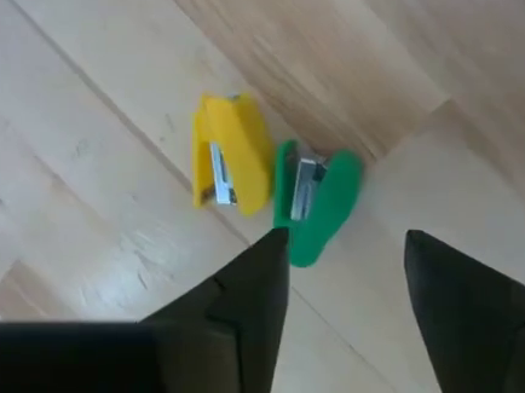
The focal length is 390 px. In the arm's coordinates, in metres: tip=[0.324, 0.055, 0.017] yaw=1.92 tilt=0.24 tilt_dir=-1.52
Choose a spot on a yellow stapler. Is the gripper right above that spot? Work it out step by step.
Yellow stapler: pixel (224, 152)
Where the gripper would land: (361, 209)
Offset right in the image ≈ -0.037 m
Offset up in the image ≈ 0.024 m
Image right, in the arm's axes = (cos(yaw), sin(yaw)) = (cos(1.92), sin(1.92)) = (-0.342, 0.940)
Image up, in the arm's axes = (-sin(yaw), cos(yaw)) = (-0.940, -0.342)
Move = offset right × image right + offset up × image up = -0.037 × (-0.342, 0.940) + 0.024 × (-0.940, -0.342) = (-0.010, -0.043) m
Target = tip + move = (0.324, 0.055) + (-0.010, -0.043) = (0.314, 0.012) m
Length of the move = √((-0.010)² + (-0.043)²) = 0.044 m
Lined up (within 0.02 m)? 0.044 ≥ 0.02, so no
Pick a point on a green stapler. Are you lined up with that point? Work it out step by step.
Green stapler: pixel (317, 207)
Where the gripper would land: (361, 209)
Offset right in the image ≈ -0.011 m
Offset up in the image ≈ 0.007 m
Image right, in the arm's axes = (cos(yaw), sin(yaw)) = (cos(1.92), sin(1.92)) = (-0.342, 0.940)
Image up, in the arm's axes = (-sin(yaw), cos(yaw)) = (-0.940, -0.342)
Move = offset right × image right + offset up × image up = -0.011 × (-0.342, 0.940) + 0.007 × (-0.940, -0.342) = (-0.003, -0.013) m
Target = tip + move = (0.324, 0.055) + (-0.003, -0.013) = (0.321, 0.042) m
Length of the move = √((-0.003)² + (-0.013)²) = 0.013 m
Lined up (within 0.02 m)? 0.013 < 0.02, so yes
